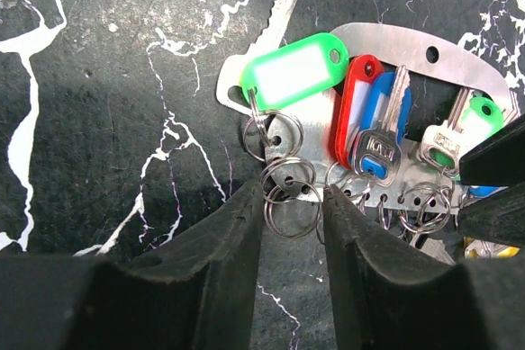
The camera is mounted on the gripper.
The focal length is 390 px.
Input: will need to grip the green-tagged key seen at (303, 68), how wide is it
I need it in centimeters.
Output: 2.1
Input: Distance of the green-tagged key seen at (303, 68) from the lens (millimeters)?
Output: 152
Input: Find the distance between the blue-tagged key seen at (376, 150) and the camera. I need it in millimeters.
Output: 160
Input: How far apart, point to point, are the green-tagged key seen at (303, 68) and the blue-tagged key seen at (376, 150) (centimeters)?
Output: 4.5
